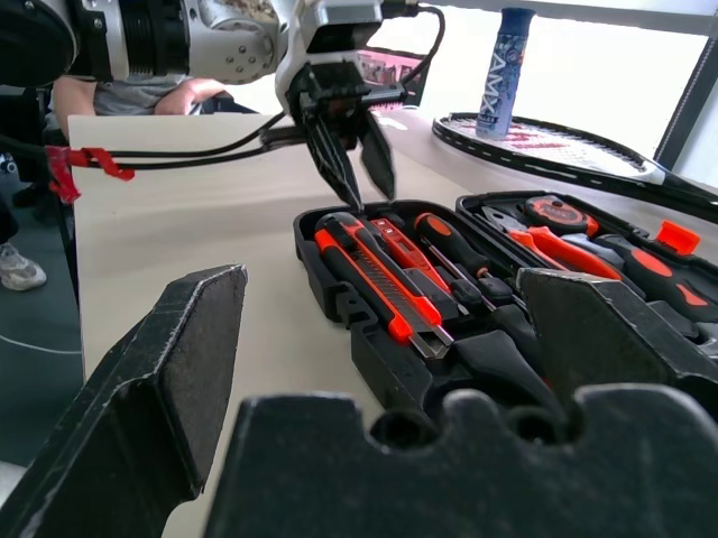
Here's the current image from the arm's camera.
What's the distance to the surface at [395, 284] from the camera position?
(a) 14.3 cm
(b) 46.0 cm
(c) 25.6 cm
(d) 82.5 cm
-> (c) 25.6 cm
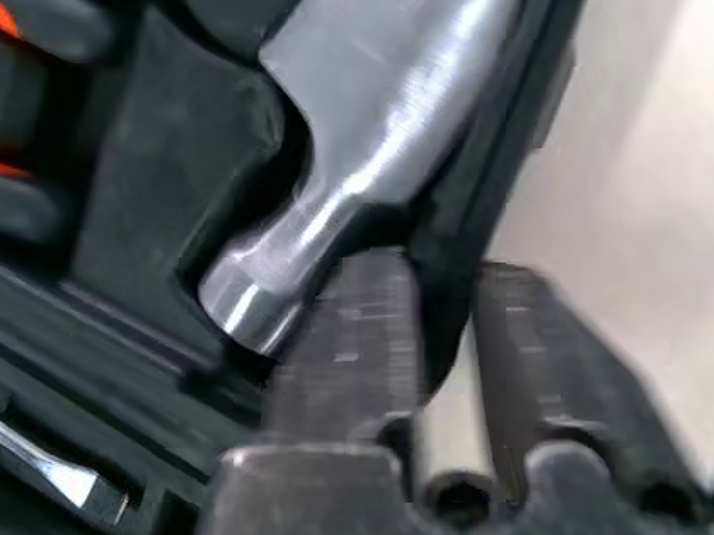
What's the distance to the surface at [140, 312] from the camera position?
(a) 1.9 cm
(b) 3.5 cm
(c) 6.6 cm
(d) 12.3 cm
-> (d) 12.3 cm
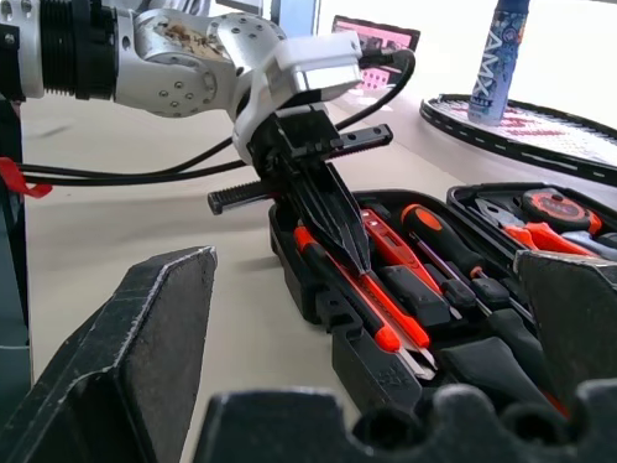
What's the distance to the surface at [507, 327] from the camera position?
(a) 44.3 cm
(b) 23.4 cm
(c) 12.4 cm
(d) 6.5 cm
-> (b) 23.4 cm
